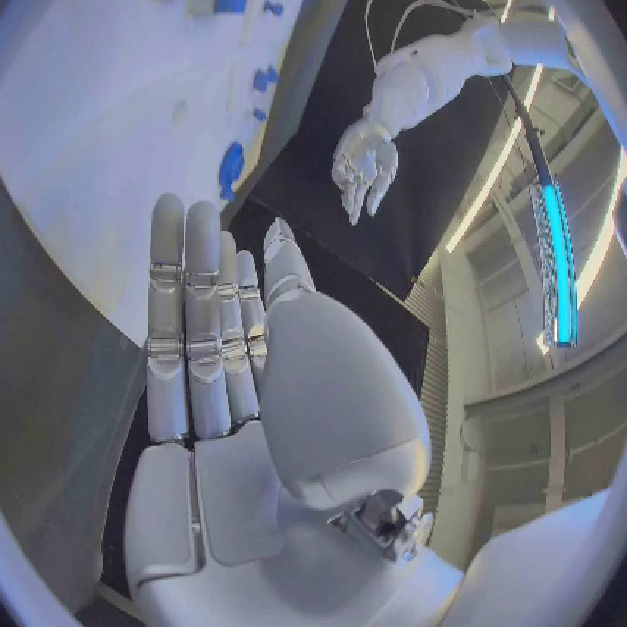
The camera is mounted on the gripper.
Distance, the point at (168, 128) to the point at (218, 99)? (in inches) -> About 3.0 inches.
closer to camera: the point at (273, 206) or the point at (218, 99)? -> The closer one is the point at (218, 99).
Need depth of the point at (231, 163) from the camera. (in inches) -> About 9.6 inches.
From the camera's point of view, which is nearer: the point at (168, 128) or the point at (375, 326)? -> The point at (168, 128) is in front.
